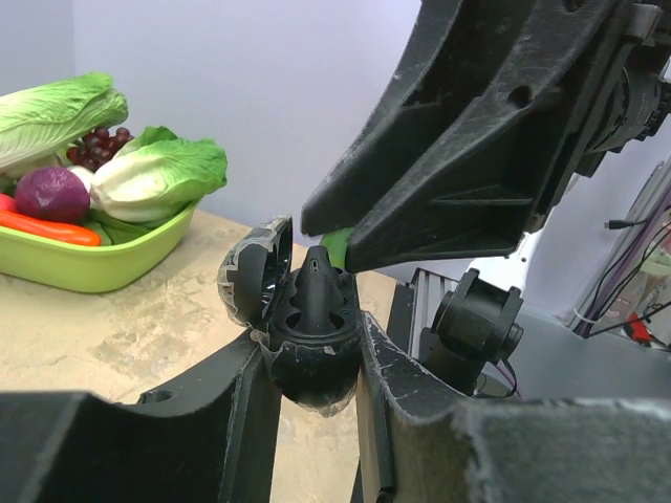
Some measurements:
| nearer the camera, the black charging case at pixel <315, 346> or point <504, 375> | the black charging case at pixel <315, 346> |
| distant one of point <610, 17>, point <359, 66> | point <359, 66> |
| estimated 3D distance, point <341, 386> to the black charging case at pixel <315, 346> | 0.013 m |
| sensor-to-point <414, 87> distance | 0.157 m |
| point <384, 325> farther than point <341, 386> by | 0.502 m |
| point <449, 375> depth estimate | 0.473 m |
